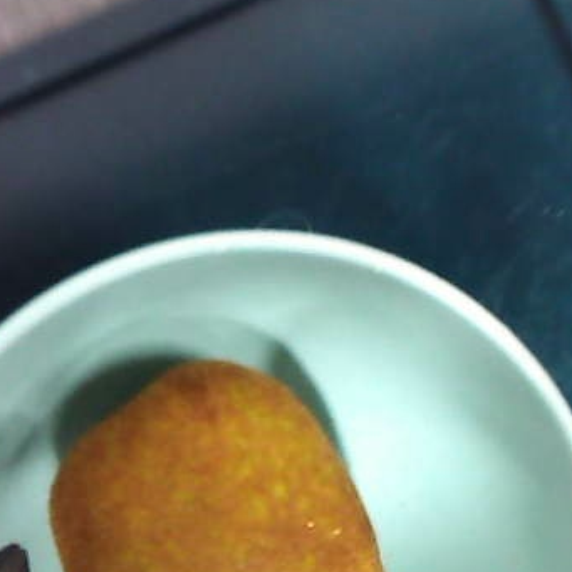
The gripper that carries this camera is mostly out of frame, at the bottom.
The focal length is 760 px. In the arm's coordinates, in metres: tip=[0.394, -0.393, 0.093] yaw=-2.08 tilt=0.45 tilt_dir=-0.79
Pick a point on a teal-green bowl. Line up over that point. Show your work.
Teal-green bowl: at (470, 430)
Where the gripper would land: (307, 544)
Offset right in the image ≈ 0.037 m
Offset up in the image ≈ 0.020 m
Image right, in the arm's axes = (cos(yaw), sin(yaw)) = (cos(-2.08), sin(-2.08)) = (-0.487, -0.873)
Image up, in the arm's axes = (-sin(yaw), cos(yaw)) = (0.873, -0.487)
Move = offset right · image right + offset up · image up = 0.037 · (-0.487, -0.873) + 0.020 · (0.873, -0.487) = (-0.001, -0.042) m
New position = tip + move = (0.394, -0.393) + (-0.001, -0.042) = (0.393, -0.435) m
Distance to move = √((-0.001)² + (-0.042)²) = 0.042 m
Already lined up (within 0.02 m)? 0.042 ≥ 0.02, so no
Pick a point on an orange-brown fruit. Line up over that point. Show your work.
Orange-brown fruit: at (220, 547)
Where the gripper would land: (307, 544)
Offset right in the image ≈ -0.016 m
Offset up in the image ≈ 0.000 m
Image right, in the arm's axes = (cos(yaw), sin(yaw)) = (cos(-2.08), sin(-2.08)) = (-0.487, -0.873)
Image up, in the arm's axes = (-sin(yaw), cos(yaw)) = (0.873, -0.487)
Move = offset right · image right + offset up · image up = -0.016 · (-0.487, -0.873) + 0.000 · (0.873, -0.487) = (0.008, 0.014) m
New position = tip + move = (0.394, -0.393) + (0.008, 0.014) = (0.402, -0.379) m
Distance to move = √(0.008² + 0.014²) = 0.016 m
Already lined up (within 0.02 m)? 0.016 < 0.02, so yes
